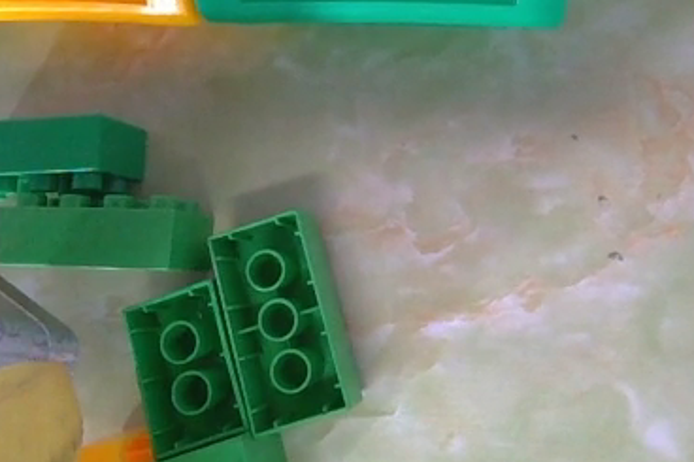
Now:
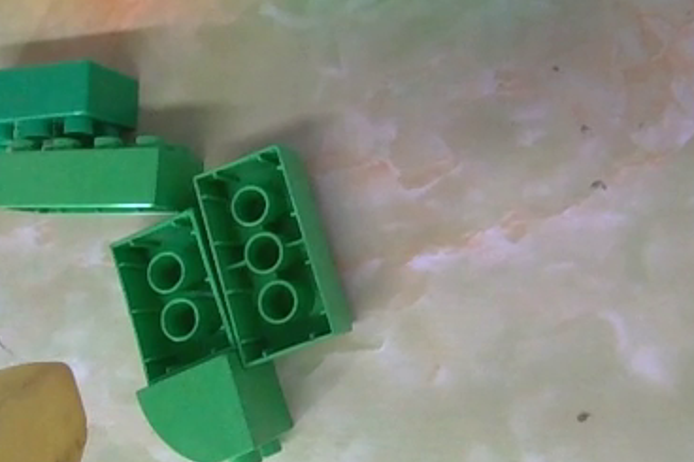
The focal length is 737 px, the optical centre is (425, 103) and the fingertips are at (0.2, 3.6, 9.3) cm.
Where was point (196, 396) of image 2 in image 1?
out of view
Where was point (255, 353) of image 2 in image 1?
[266, 423]
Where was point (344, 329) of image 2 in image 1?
[357, 399]
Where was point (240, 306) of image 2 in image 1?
[251, 372]
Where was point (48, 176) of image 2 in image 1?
[56, 233]
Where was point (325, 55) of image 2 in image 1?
[340, 113]
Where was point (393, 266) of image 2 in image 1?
[406, 332]
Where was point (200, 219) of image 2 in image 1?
[215, 286]
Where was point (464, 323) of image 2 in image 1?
[479, 391]
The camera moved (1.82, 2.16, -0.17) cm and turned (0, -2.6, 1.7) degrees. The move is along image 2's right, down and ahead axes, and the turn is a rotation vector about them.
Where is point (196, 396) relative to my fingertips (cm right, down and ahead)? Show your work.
Match in image 1: out of view, so can't triangulate
Estimated depth: about 21.8 cm
Right of the camera = (x - centre x) * depth / focal length = (196 - 425) * 21.8 / 737 = -6.8 cm
Down from the camera = (y - centre y) * depth / focal length = (396 - 103) * 21.8 / 737 = 8.7 cm
From the fingertips = (right, down, depth) - fingertips = (-6.8, 8.7, 21.8) - (0.2, 3.6, 9.3) = (-7.0, 5.1, 12.5) cm
Would closing now pinch that exact spot? no
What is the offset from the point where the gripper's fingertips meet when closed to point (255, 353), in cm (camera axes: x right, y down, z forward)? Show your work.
Match in image 1: (266, 423)
Lens distortion: small
Corrected for the turn = (266, 423) rotated by (0, 2.6, -1.7) degrees = (310, 424)
Disparity in y = 424 - 353 = 71 px
Pixels from centre = 424 - 103 = 321 px
Depth = (focal length * move down - pixels from centre * move ahead) / disparity = (737 * 2.16 - 321 * (-0.17)) / 71 = (1591.92 - (-54.57)) / 71 = 1646.49 / 71 = 23.2 cm
Right of the camera = (x - centre x) * depth / focal length = (255 - 425) * 23.2 / 737 = -5.4 cm
Down from the camera = (y - centre y) * depth / focal length = (353 - 103) * 23.2 / 737 = 7.9 cm
From the fingertips = (right, down, depth) - fingertips = (-5.4, 7.9, 23.2) - (0.2, 3.6, 9.3) = (-5.6, 4.3, 13.9) cm
Would closing now pinch that exact spot? no
